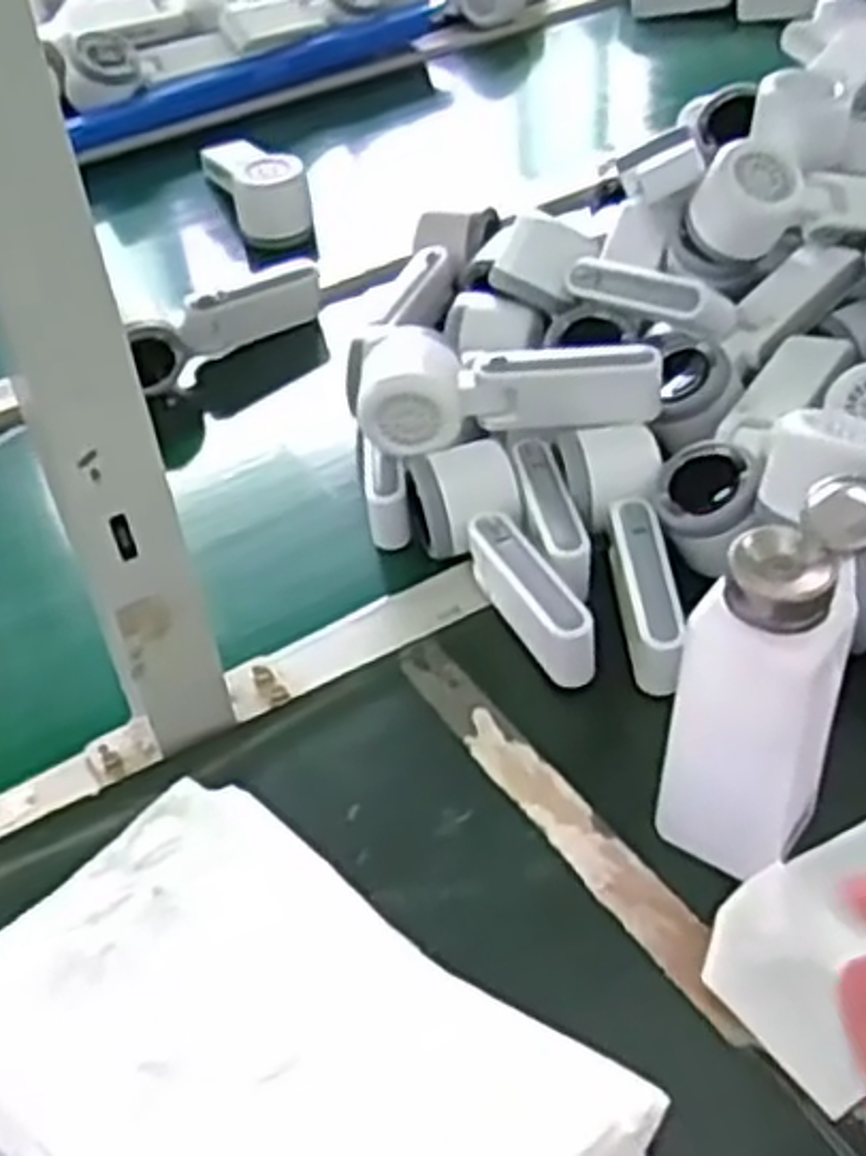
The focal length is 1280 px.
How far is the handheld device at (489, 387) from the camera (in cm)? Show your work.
Endpoints: (355, 391), (660, 391)
Actual size ~ 17.3 cm
Size in pixels = 660 - 355 = 305 px
Distance from the camera = focal length * actual size / size in pixels = 1280 * 17.3 / 305 = 72.6 cm
